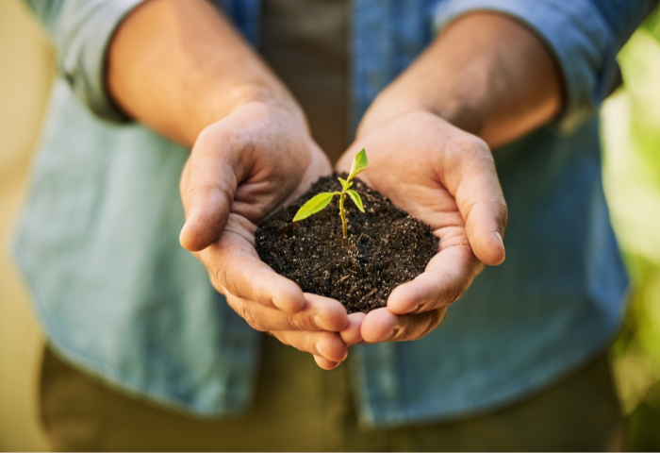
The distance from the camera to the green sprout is 0.342m.
